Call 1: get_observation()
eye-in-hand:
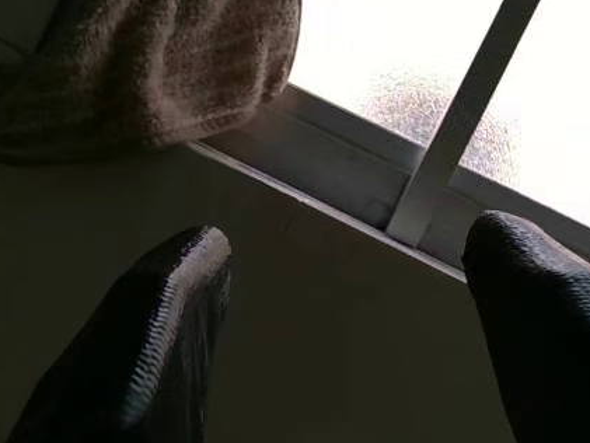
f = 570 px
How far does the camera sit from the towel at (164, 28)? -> 27.2 cm.
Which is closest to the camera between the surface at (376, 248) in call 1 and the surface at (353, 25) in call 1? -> The surface at (376, 248) in call 1.
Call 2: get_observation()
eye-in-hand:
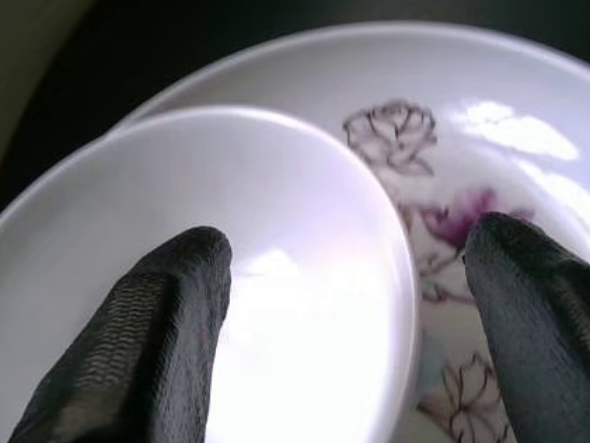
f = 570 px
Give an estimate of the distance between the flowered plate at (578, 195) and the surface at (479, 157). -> 2.9 cm.
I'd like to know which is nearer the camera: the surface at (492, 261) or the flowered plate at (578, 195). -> The surface at (492, 261).
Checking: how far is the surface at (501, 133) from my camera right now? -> 16.7 cm.
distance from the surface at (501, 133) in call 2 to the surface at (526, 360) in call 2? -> 10.3 cm.
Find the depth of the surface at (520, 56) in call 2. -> 16.1 cm.
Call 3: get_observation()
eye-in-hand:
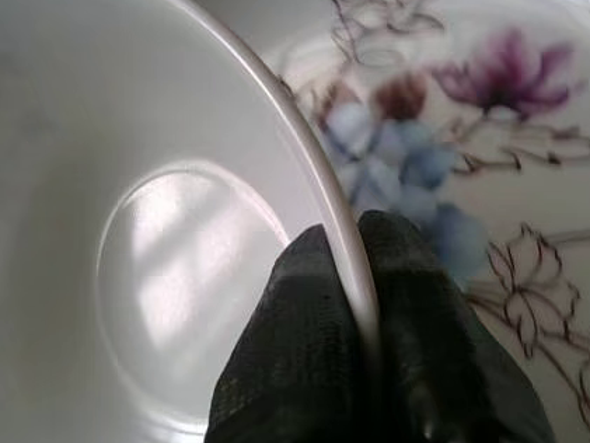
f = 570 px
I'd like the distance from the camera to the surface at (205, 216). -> 13.0 cm.
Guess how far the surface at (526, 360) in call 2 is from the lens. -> 7.8 cm.
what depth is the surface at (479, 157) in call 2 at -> 16.8 cm.
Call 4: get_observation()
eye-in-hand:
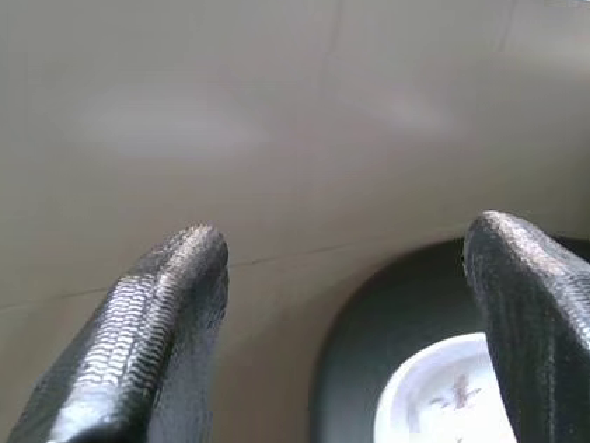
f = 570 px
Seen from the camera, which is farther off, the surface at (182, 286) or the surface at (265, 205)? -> The surface at (265, 205).
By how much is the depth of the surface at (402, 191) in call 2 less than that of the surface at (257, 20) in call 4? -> 18.6 cm.
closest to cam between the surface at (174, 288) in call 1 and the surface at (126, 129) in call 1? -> The surface at (174, 288) in call 1.
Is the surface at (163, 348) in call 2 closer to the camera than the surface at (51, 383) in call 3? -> Yes.
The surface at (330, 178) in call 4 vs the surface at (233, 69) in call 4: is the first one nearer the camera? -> No.
